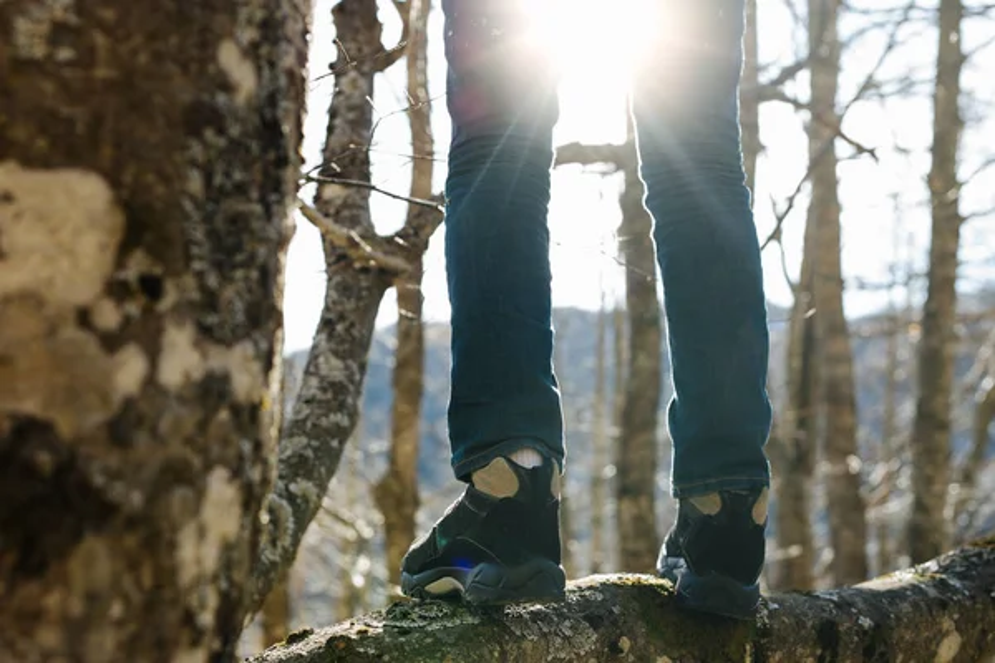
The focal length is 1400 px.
Prompt: Tell me if the hiking boot @ (493, 541) is nearer to the camera than 3 m.
Response: yes

Prompt: In this picture, how far from the camera is the jeans cuff @ (499, 451)? Tell me briefly.
Response: 1.73 m from the camera.

Prompt: Estimate depth: the bare branch @ (372, 188). Answer in a sentence.
Response: I'd estimate 2.32 m.

